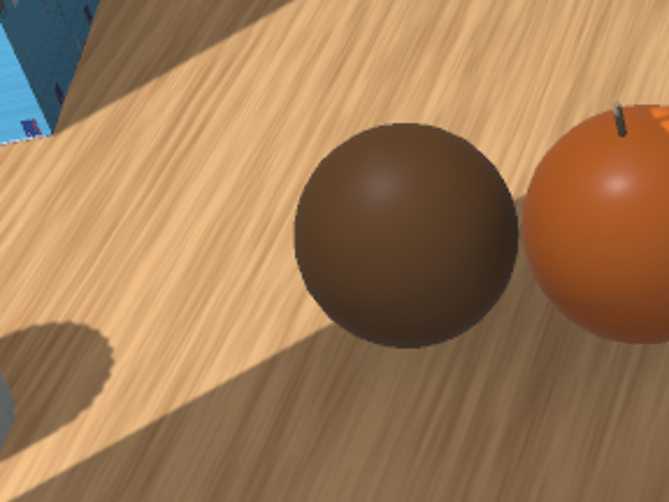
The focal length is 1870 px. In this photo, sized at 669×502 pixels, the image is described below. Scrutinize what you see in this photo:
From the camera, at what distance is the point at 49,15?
2.432 ft

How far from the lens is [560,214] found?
0.51 metres

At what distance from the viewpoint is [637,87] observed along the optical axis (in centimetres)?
64.0

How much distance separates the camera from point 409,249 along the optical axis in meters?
0.52

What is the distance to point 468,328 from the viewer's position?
0.55 metres

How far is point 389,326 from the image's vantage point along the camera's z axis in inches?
21.03
